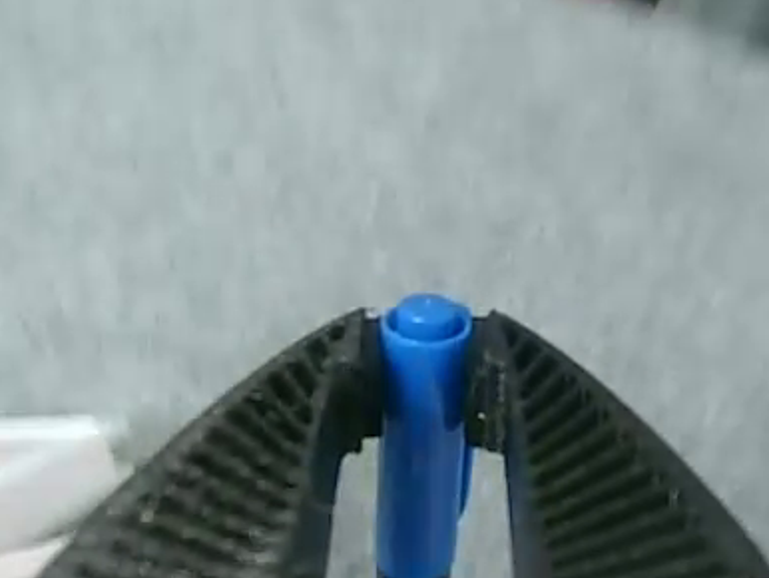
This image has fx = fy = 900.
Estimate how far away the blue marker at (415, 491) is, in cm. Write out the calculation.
Physical span ~ 1.4 cm
Endpoints: (379, 491), (465, 493)
Apparent span = sqrt((465 - 379)**2 + (493 - 491)**2) = 86 px
Depth = focal length * physical span / apparent span = 900 * 1.4 / 86 = 14.7 cm
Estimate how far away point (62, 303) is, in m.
0.35
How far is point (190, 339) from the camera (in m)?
0.35
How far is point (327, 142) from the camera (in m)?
0.39
